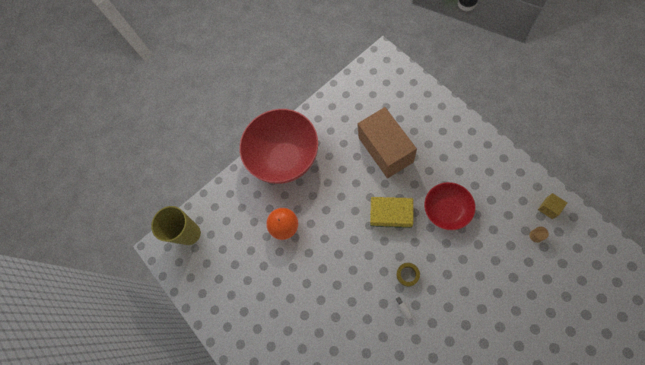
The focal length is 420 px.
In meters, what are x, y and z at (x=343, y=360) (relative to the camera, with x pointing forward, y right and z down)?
(0.873, 0.043, 0.365)

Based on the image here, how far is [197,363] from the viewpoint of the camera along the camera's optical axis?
1098 mm

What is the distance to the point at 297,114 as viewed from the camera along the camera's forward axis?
38.84 inches

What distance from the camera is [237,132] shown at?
1.900m

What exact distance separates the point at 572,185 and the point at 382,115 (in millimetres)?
1111

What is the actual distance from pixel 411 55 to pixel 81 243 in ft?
5.448

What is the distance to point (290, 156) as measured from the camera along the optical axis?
1.028 meters

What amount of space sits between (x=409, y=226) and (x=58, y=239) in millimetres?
1615

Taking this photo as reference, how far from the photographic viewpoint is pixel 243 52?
2034mm

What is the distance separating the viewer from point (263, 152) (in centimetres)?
103.3

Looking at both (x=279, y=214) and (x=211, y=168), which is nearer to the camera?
(x=279, y=214)

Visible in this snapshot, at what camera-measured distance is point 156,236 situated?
89.1 cm

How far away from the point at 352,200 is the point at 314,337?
0.309 meters

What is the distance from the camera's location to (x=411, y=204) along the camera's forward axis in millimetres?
928

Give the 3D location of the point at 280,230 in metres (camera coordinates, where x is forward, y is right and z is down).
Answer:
(0.914, -0.091, 0.102)

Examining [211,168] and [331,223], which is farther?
[211,168]

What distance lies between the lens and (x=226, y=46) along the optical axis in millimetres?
2058

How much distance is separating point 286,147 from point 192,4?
150.9 centimetres

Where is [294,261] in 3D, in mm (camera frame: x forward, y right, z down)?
(950, -62, 176)

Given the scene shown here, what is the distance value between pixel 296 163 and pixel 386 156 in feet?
0.745

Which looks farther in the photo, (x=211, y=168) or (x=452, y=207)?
(x=211, y=168)
